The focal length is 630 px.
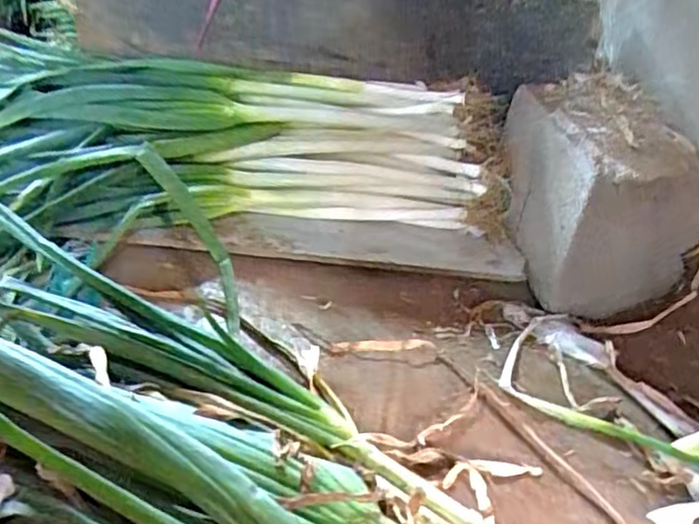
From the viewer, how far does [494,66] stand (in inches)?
42.85

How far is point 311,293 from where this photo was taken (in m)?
0.84

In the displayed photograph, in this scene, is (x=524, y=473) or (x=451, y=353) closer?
(x=524, y=473)

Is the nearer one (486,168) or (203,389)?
(203,389)

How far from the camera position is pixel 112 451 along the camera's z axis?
0.47 meters

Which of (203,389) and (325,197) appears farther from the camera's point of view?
(325,197)

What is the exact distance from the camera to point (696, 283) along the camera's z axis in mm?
840

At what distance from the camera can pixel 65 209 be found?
2.711 ft

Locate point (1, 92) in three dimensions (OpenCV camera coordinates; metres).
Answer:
(-0.489, -0.239, 0.902)

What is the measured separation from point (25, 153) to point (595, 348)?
2.567 feet

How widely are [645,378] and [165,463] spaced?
658mm

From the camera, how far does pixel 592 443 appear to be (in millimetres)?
711

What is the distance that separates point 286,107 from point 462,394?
539mm

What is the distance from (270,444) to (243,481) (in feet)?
0.27

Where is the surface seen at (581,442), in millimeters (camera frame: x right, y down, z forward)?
(267, 209, 711)

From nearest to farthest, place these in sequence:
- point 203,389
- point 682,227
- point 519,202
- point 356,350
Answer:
point 203,389 → point 356,350 → point 682,227 → point 519,202

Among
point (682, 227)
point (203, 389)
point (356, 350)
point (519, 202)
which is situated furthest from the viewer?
point (519, 202)

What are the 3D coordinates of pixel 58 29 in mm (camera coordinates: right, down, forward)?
(-557, -446, 1226)

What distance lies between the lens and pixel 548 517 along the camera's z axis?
0.61m

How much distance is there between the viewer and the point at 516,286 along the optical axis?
36.91 inches

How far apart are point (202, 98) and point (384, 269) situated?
1.236ft

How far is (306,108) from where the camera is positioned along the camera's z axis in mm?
1011

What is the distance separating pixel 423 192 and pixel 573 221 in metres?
0.29
